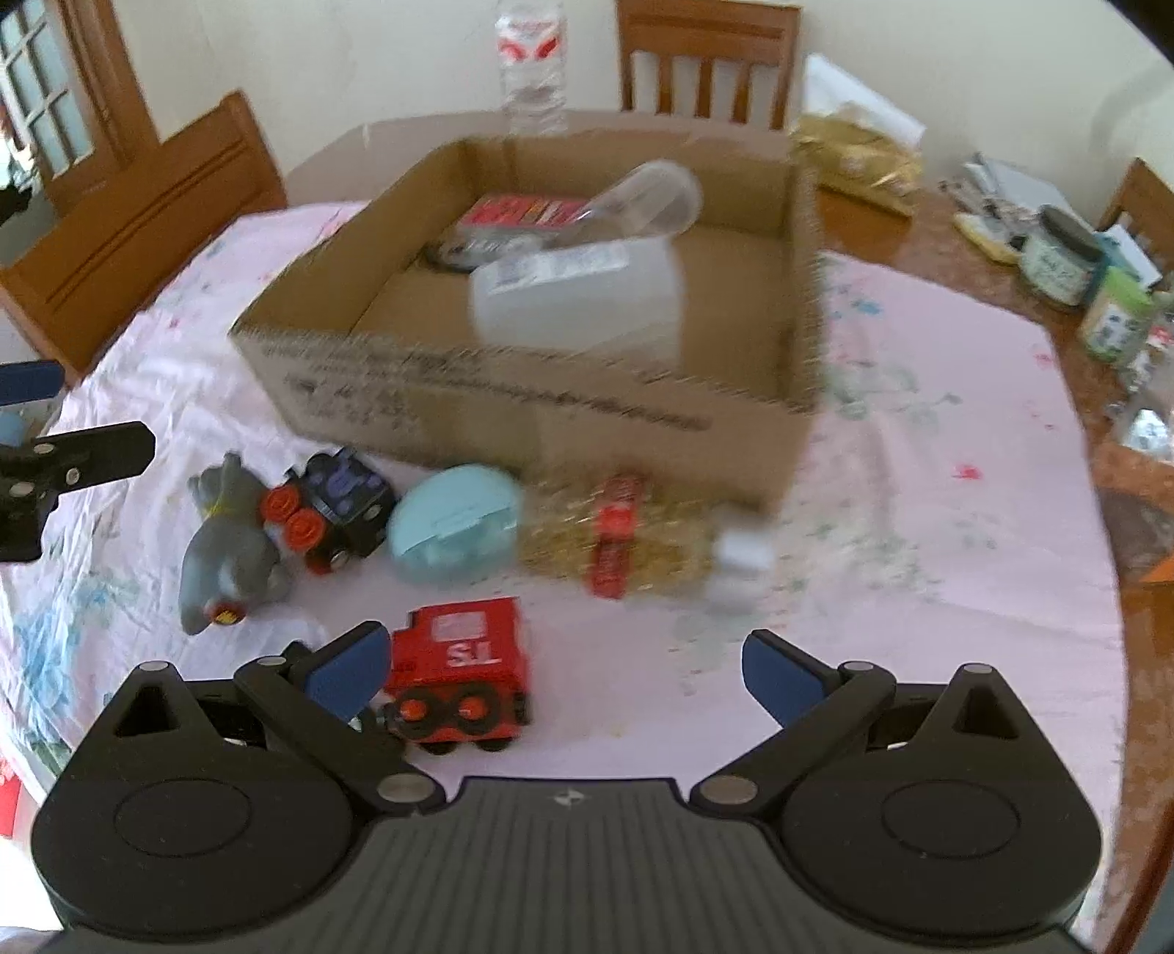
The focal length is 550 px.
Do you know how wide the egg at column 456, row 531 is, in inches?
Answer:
2.2 inches.
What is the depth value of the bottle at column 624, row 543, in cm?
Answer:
18.1 centimetres.
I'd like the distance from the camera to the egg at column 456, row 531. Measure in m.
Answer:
0.210 metres.
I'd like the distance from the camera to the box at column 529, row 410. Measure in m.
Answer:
0.196 metres.
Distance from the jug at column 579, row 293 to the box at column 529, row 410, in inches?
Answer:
2.0 inches.
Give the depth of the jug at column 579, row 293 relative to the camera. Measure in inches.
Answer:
7.9 inches.
